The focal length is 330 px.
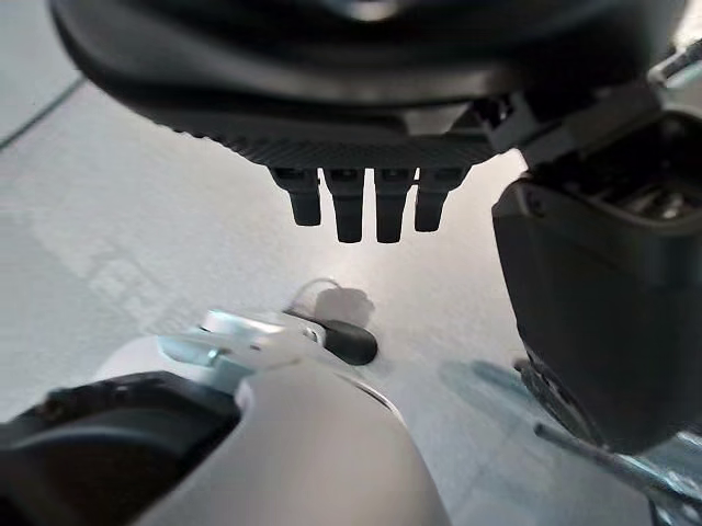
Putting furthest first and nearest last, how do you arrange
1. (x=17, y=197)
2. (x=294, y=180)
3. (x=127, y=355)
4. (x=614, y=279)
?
(x=17, y=197), (x=127, y=355), (x=294, y=180), (x=614, y=279)

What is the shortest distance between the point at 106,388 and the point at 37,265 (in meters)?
0.636

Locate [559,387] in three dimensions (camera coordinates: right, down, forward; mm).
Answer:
(44, 26, 76)

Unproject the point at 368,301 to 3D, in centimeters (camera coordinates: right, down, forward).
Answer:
(0.0, 4.7, 57.9)

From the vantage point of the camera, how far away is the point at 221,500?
94 mm

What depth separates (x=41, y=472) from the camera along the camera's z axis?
0.245ft

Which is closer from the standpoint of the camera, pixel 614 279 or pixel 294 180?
pixel 614 279

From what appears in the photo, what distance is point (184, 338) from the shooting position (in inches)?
8.72

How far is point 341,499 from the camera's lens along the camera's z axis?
121 millimetres

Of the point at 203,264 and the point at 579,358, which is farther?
the point at 203,264

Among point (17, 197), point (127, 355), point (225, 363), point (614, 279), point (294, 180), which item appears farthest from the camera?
point (17, 197)

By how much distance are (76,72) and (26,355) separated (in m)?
0.504

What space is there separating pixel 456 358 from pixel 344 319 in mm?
205

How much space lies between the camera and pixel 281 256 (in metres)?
0.578

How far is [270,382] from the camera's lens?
0.161m

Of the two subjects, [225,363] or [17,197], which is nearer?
[225,363]

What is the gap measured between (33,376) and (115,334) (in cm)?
14.1

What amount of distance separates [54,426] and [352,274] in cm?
50.2

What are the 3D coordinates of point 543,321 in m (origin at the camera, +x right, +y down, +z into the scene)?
(0.037, 0.010, 0.071)

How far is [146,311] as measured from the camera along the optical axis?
552 millimetres

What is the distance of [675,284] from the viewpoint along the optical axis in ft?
0.153

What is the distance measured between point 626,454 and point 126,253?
678 mm

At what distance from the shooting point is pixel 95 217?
1.865 feet
